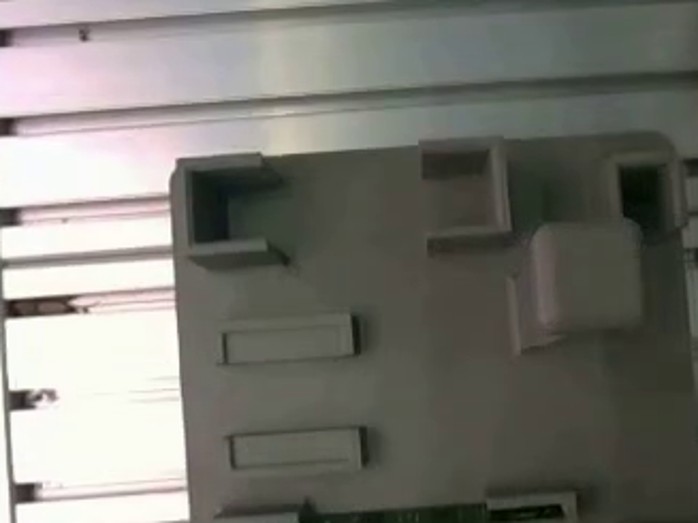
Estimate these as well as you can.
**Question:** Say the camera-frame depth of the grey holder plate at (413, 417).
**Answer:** 35.0 centimetres

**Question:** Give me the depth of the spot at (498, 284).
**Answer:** 35.4 centimetres

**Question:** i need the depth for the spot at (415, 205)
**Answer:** 36.2 centimetres

